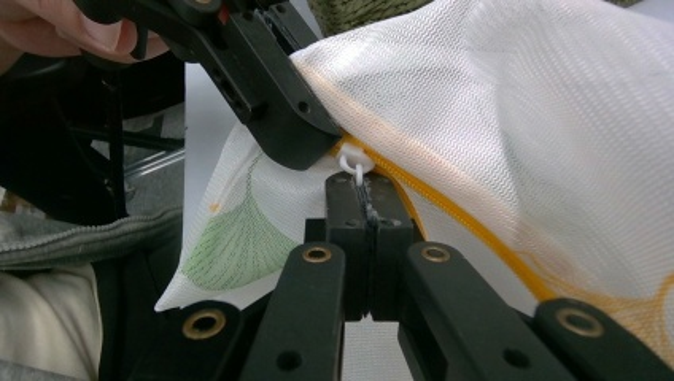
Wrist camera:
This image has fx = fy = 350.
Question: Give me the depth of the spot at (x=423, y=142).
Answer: 9.6 centimeters.

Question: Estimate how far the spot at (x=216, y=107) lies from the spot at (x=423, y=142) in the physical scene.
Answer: 20.1 centimeters.

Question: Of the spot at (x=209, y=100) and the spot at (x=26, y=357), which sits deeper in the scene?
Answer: The spot at (x=209, y=100).

